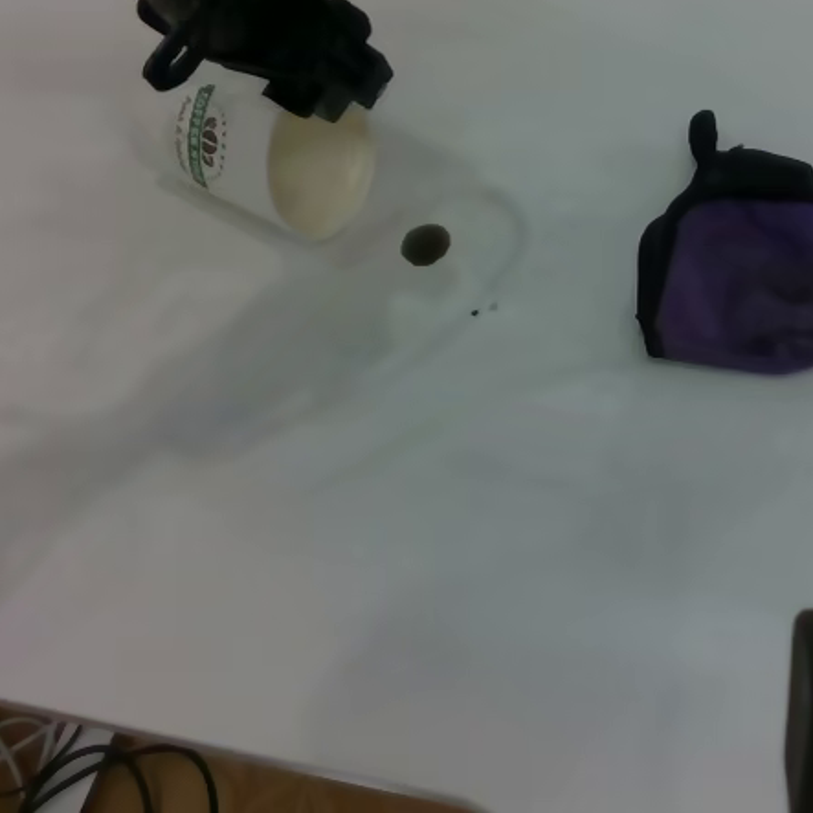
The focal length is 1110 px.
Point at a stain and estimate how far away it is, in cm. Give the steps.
Pixel: (426, 246)
Edges: (400, 245), (448, 245)
Apparent span = 448 - 400 = 48 px
Actual span ≈ 2.7 cm
Distance = focal length × actual span / apparent span = 1110 × 2.7 / 48 = 62.4 cm
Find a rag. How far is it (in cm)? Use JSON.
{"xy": [749, 272], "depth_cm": 57.1}
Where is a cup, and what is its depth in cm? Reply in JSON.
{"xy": [274, 145], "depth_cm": 59.9}
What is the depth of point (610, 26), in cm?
72.0
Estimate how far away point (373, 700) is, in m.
0.489
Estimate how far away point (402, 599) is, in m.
0.514
